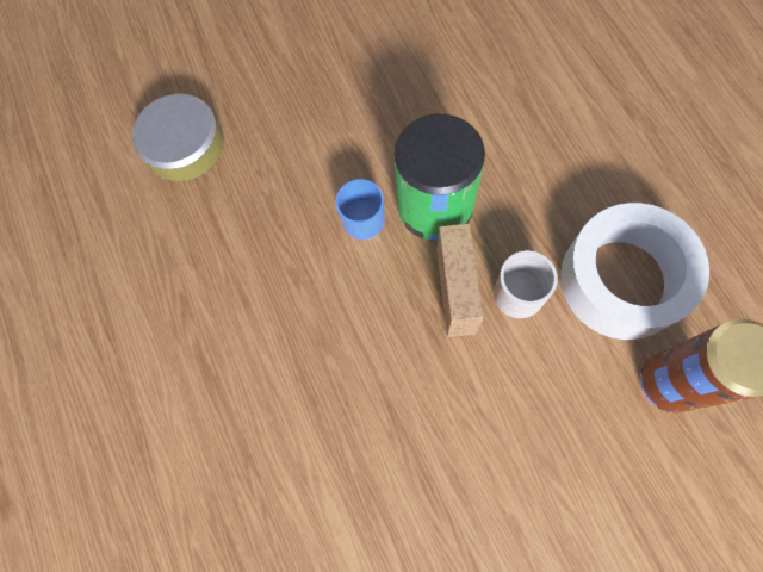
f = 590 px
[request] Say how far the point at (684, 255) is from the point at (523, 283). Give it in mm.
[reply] 137
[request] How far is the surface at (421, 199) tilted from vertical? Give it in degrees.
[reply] 0
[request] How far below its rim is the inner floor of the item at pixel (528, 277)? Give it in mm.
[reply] 46
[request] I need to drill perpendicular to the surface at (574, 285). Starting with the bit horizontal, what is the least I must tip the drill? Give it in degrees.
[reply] 2
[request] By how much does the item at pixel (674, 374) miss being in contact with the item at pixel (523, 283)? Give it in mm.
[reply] 101
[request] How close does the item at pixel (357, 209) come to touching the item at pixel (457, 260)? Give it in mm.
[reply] 57
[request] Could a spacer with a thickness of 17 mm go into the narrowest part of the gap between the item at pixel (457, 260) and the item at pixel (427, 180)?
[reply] No.
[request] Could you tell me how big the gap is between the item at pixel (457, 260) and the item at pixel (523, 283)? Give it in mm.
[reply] 21
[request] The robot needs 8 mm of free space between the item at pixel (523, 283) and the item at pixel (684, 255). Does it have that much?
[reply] Yes.
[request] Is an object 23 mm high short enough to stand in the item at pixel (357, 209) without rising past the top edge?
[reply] Yes.
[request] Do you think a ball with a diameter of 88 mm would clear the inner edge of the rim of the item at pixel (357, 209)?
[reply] No.
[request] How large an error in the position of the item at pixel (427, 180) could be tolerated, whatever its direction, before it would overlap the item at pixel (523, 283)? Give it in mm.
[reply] 57
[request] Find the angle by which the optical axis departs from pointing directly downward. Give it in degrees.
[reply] 17
